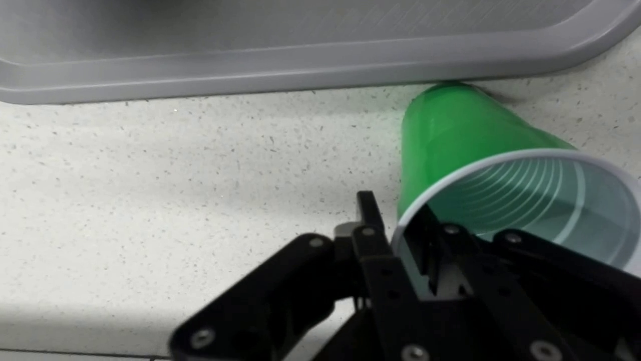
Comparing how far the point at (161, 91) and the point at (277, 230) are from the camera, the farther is the point at (277, 230).
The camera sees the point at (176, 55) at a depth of 22.0 cm.
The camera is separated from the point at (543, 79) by 21.9 cm.
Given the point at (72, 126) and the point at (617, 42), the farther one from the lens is the point at (72, 126).
